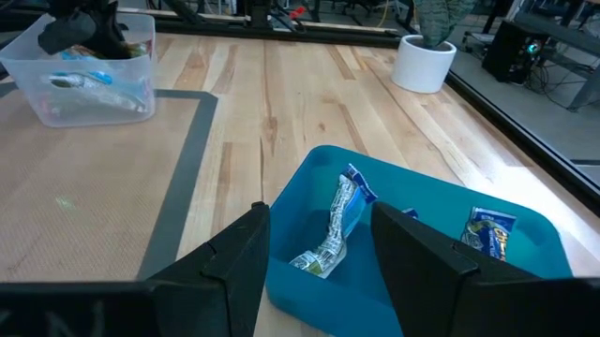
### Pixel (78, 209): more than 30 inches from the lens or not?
no

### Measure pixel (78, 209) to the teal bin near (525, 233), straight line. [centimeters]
36.4 centimeters

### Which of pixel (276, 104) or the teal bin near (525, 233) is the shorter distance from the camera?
the teal bin near (525, 233)

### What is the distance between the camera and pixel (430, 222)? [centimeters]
25.4 centimeters

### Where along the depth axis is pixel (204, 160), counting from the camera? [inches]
13.2 inches

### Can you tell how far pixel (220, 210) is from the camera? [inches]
11.1 inches

